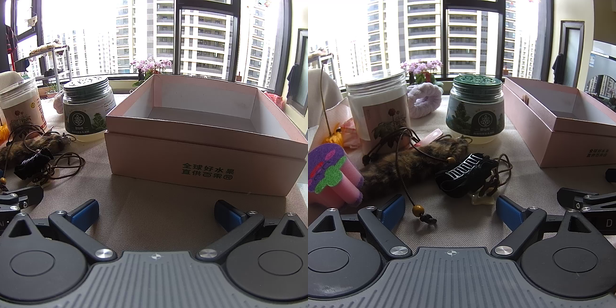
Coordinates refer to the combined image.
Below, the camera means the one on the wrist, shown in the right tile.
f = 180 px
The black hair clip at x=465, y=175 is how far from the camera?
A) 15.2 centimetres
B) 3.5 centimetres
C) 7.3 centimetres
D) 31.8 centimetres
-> A
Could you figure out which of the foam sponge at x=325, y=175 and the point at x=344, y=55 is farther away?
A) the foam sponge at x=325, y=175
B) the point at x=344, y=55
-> B
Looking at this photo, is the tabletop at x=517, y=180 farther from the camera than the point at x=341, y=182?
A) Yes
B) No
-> A
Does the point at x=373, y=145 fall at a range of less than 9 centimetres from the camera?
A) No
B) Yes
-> A
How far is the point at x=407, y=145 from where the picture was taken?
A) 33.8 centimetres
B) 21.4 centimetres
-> B
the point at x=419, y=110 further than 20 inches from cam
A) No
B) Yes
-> A
